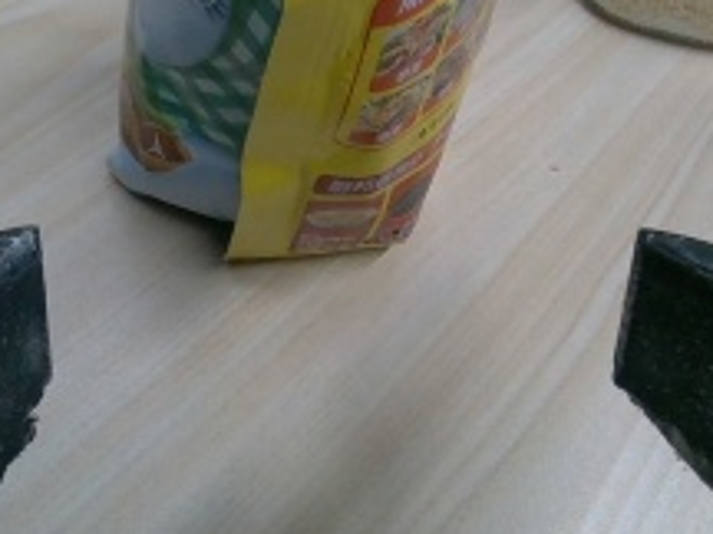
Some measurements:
- How much distance separates the camera from the spot at pixel 691,232? Give it in centimeters. Answer in a sentence.
- I'd estimate 21.1 cm.
- how far away is the yellow-and-green pouch located at 315,24 from the camera in this shot
Give it in centimeters. Answer in a sentence.
- Its depth is about 11.1 cm.
- Which has the lower depth value, the spot at pixel 374,77 or the spot at pixel 592,304? Answer in a sentence.
- The spot at pixel 374,77 sits closer.
- Is the spot at pixel 285,252 less than 8 cm from the camera? Write 1 for yes and 0 for no.
- 0
